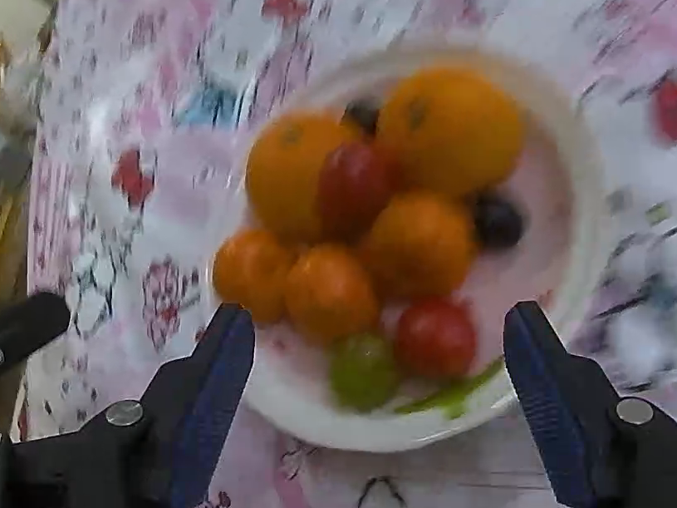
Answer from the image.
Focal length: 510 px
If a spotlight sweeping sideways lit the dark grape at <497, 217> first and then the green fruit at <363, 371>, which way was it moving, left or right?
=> left
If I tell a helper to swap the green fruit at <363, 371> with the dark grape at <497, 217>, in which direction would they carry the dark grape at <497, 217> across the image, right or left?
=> left
